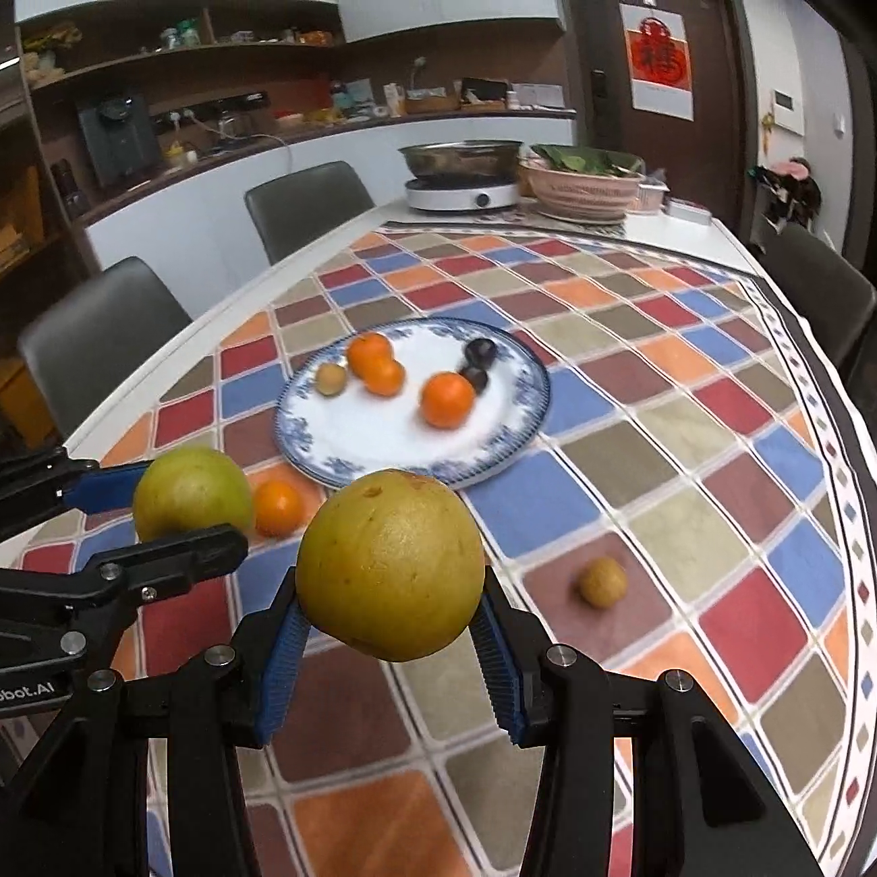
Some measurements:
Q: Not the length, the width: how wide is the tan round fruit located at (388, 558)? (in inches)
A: 1.7
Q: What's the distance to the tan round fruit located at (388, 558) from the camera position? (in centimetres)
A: 8.6
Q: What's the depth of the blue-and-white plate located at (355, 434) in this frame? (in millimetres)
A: 311
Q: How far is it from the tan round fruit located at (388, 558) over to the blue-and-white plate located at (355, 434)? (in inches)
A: 9.1
